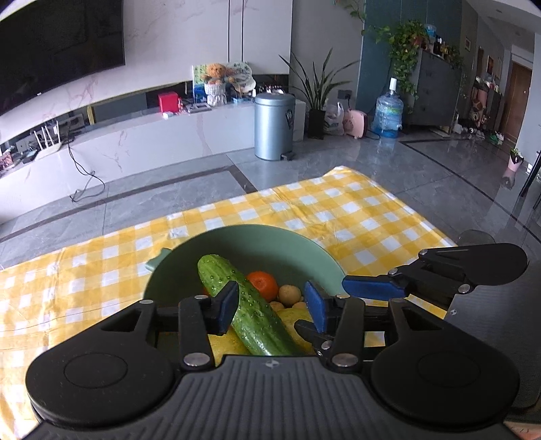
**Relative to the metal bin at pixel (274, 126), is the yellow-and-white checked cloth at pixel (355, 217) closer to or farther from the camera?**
closer

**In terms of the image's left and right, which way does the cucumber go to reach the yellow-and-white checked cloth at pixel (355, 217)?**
right

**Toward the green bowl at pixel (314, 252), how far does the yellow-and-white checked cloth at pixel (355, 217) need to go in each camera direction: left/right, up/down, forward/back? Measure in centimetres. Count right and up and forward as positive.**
(-10.7, -4.6, -17.3)

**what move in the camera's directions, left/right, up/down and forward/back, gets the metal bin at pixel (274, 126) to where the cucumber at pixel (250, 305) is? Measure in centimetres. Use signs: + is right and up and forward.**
(-3.4, -65.8, -121.7)

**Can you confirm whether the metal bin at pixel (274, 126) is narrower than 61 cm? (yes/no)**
yes

